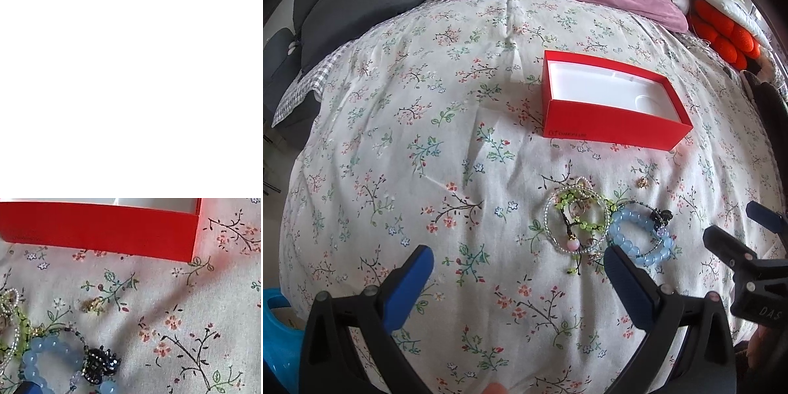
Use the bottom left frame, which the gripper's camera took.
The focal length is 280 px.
Operator: The dark beaded charm seen at (99, 366) width? Answer in a sentence.
Robot: The estimated width of the dark beaded charm seen at (99, 366) is 0.024 m.
